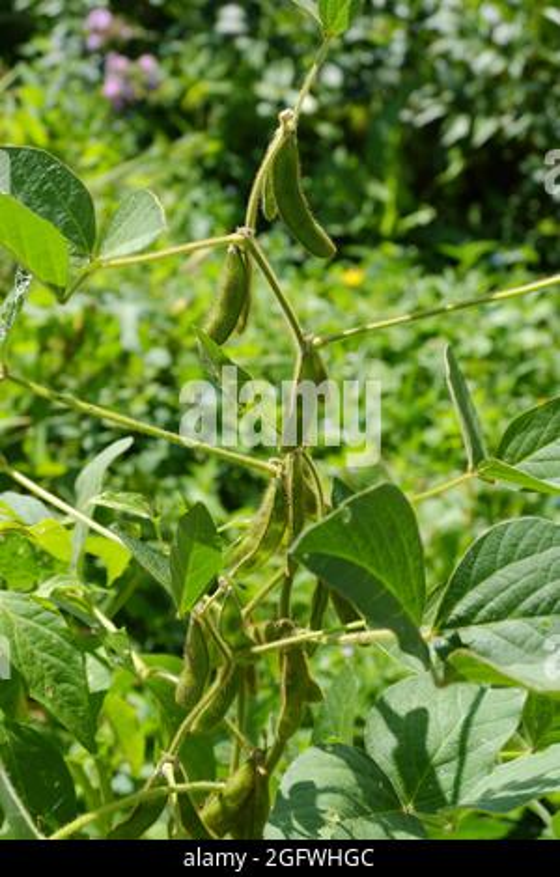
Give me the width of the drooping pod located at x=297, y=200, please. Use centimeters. 1.1
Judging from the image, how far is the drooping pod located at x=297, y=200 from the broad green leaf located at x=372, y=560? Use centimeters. 19.8
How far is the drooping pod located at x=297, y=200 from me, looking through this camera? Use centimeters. 84.1
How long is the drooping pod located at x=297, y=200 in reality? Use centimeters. 5.3
